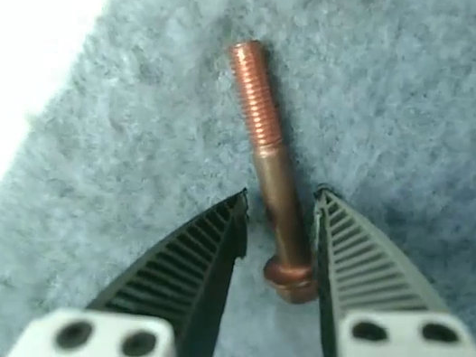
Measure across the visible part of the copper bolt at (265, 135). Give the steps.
Real size ~ 7.5 cm
Opposite edges: (250, 41), (294, 302)
Size in pixels = sqrt((294 - 250)**2 + (302 - 41)**2) = 265 px
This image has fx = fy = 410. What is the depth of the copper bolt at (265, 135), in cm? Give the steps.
Distance from the camera = focal length * real size / size in pixels = 410 * 7.5 / 265 = 11.6 cm
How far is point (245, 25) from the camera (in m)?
0.107
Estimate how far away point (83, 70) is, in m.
0.116
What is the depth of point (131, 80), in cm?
11.6
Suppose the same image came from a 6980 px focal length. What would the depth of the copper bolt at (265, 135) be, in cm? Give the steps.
Distance from the camera = focal length * real size / size in pixels = 6980 * 7.5 / 265 = 197.5 cm
